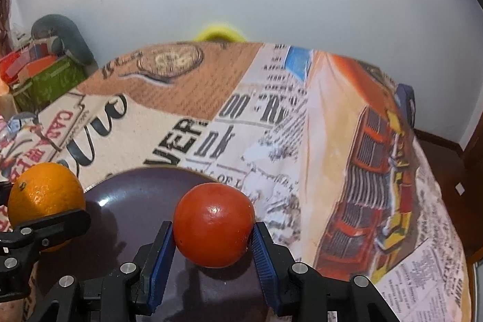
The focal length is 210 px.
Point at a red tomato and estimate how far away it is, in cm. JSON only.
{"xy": [213, 222], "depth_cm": 9.9}
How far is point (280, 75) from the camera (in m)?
0.304
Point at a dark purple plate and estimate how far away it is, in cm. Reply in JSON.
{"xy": [209, 320], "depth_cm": 11.7}
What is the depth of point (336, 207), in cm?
16.2
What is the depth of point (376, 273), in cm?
11.7
